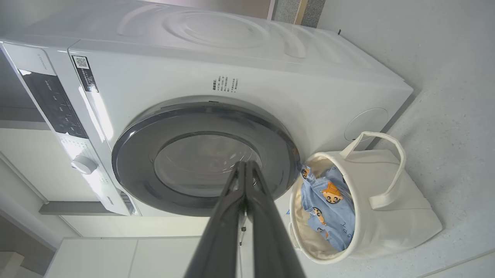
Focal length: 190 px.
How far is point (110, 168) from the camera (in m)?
0.500
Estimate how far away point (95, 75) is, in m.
0.328
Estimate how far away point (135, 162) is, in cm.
45.5
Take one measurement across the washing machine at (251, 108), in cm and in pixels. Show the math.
Physical size ≈ 79.9 cm
Endpoints: (38, 108), (398, 108)
Size in pixels = 398 − 38 = 360 px
